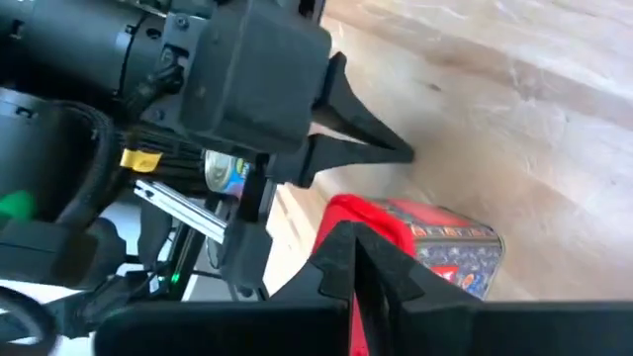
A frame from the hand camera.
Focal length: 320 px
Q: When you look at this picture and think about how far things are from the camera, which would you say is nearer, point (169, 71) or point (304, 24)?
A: Point (304, 24)
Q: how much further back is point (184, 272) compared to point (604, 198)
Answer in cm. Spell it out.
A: Thirty-eight centimetres
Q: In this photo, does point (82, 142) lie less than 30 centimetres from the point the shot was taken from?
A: Yes
